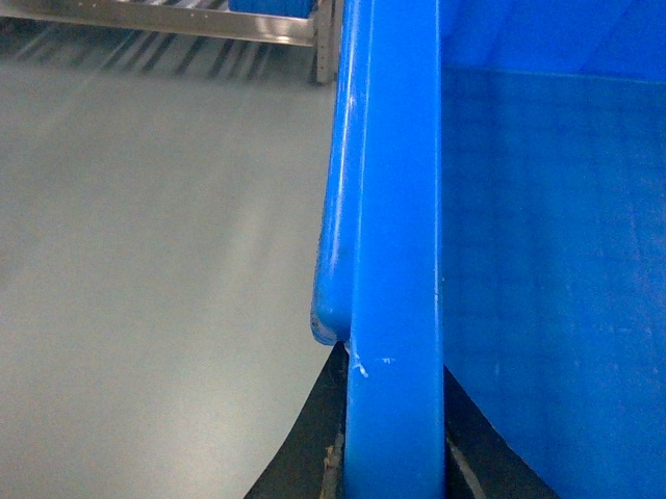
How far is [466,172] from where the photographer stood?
25.7 cm

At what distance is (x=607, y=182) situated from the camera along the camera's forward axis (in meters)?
0.257

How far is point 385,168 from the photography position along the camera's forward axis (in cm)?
7.5

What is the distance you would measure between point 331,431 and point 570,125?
0.890 feet

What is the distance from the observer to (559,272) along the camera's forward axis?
23.8 centimetres

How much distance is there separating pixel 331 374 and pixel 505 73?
0.264 m

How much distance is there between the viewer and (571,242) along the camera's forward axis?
243mm

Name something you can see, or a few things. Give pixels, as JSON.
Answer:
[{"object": "blue box", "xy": [273, 5]}, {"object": "shelf post", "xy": [325, 43]}]

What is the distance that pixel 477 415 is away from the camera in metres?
0.073

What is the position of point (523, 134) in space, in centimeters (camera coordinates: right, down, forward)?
(11.5, -7.8, 26.4)

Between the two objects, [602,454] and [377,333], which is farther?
[602,454]

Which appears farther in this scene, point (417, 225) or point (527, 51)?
point (527, 51)

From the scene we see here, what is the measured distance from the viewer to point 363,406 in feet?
0.207

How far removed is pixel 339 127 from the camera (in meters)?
0.079

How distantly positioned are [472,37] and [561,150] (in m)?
0.088

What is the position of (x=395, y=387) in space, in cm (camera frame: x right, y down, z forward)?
(0.8, 2.0, 6.4)

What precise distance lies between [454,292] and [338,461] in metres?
0.177
